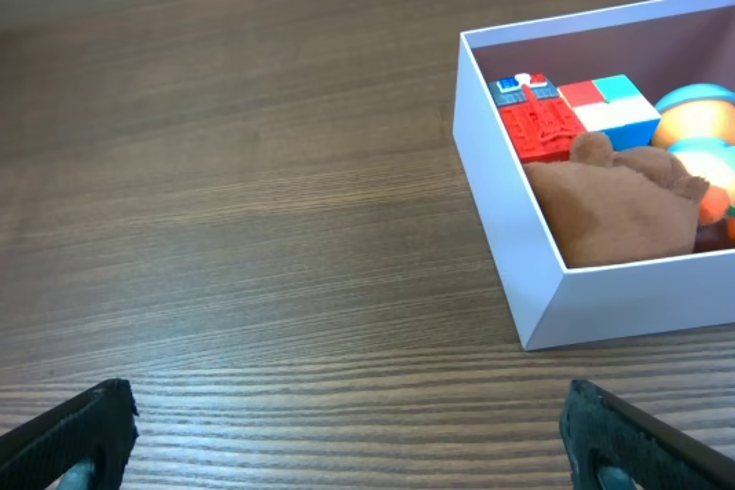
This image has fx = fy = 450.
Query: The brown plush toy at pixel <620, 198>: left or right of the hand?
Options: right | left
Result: right
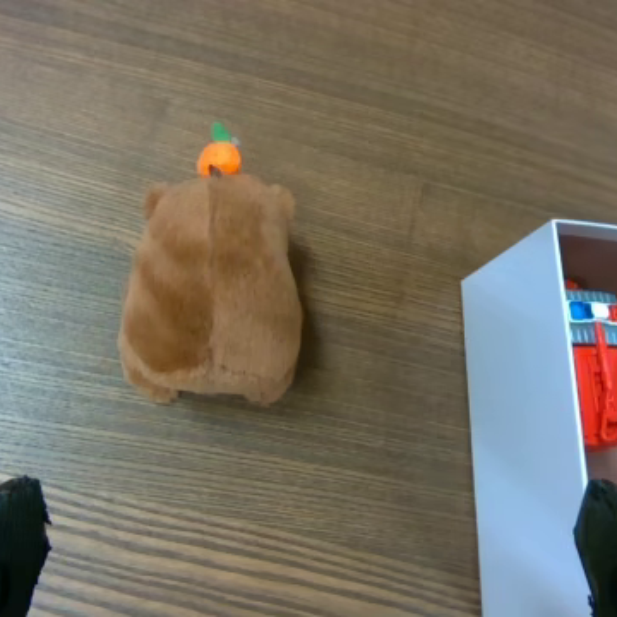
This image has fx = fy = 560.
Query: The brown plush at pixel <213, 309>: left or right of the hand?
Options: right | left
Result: left
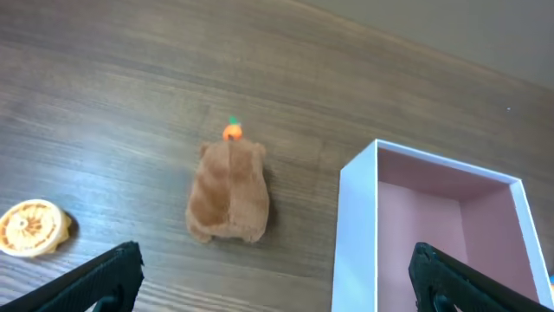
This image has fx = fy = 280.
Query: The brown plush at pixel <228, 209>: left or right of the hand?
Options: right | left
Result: left
